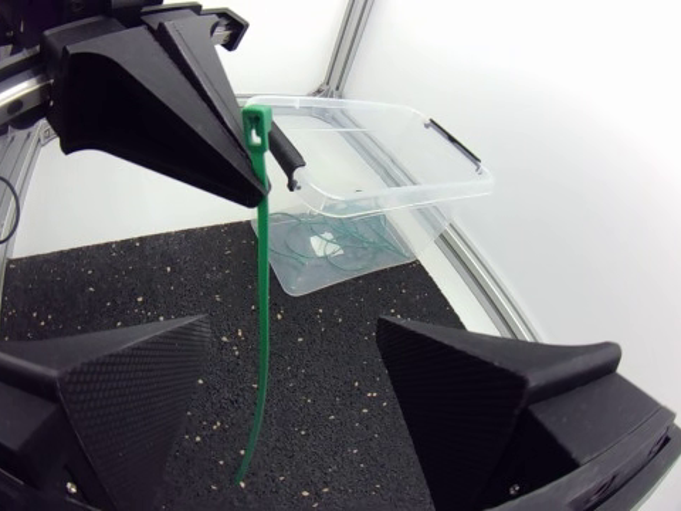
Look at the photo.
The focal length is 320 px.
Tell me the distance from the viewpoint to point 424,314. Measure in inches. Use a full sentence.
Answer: Point 424,314 has a depth from the camera of 17.1 inches.
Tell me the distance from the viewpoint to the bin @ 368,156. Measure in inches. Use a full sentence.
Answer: The bin @ 368,156 has a depth from the camera of 19.0 inches.
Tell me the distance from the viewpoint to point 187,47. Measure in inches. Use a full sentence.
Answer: Point 187,47 has a depth from the camera of 3.4 inches.
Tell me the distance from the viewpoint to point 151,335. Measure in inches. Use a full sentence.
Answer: Point 151,335 has a depth from the camera of 2.5 inches.
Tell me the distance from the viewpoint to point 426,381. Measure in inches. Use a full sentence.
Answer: Point 426,381 has a depth from the camera of 3.1 inches.
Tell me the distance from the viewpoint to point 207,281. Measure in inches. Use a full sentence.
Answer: Point 207,281 has a depth from the camera of 14.0 inches.
